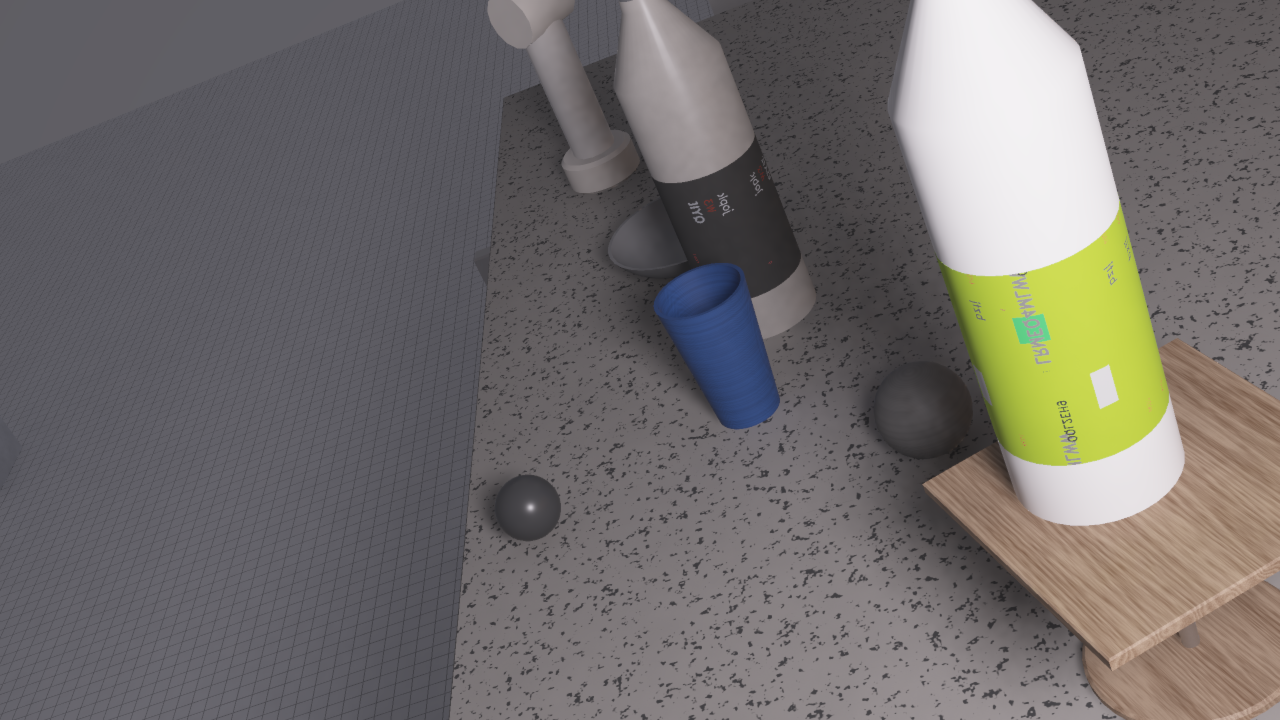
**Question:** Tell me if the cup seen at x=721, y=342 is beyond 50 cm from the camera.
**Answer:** Yes

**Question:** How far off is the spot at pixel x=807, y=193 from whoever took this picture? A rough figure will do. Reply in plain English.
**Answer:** From the lens, the spot at pixel x=807, y=193 is about 147 cm away.

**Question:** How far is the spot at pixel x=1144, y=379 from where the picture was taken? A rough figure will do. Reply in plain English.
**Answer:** The camera sees the spot at pixel x=1144, y=379 at a depth of 76 cm.

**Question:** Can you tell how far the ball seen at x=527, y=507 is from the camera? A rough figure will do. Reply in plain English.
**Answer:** The estimated depth of the ball seen at x=527, y=507 from the camera is 116 cm.

